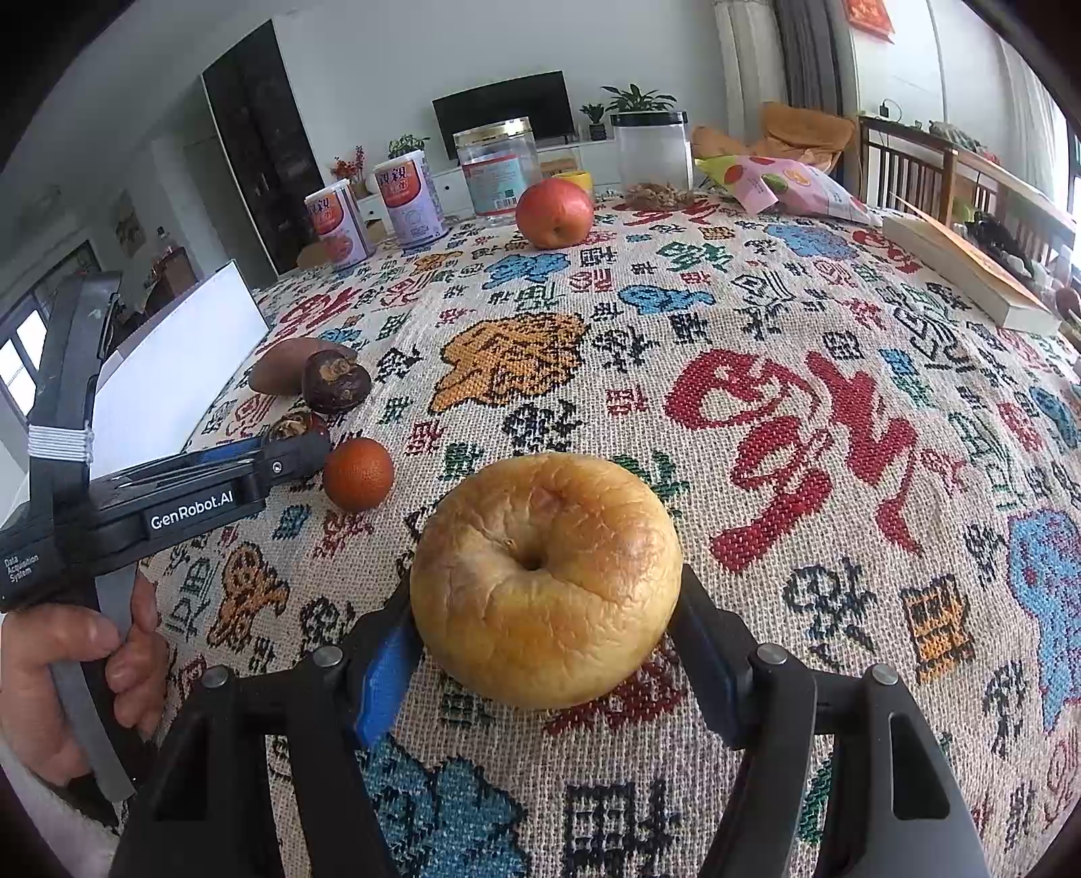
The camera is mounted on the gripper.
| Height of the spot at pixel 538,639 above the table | 4.1 centimetres. |
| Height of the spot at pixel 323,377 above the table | 2.5 centimetres. |
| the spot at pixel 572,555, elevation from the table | 4.3 centimetres. |
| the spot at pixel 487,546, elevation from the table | 4.3 centimetres. |
